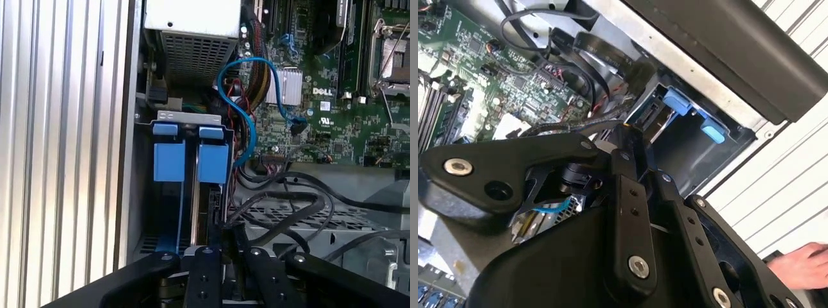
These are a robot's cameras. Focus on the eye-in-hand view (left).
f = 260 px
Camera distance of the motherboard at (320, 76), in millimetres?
322 millimetres
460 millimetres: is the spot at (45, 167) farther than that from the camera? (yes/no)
no
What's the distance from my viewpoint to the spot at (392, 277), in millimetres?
188 millimetres
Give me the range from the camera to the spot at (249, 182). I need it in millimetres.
327 millimetres
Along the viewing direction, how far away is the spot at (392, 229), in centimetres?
26.2 centimetres
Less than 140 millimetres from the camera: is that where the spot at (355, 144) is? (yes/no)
no
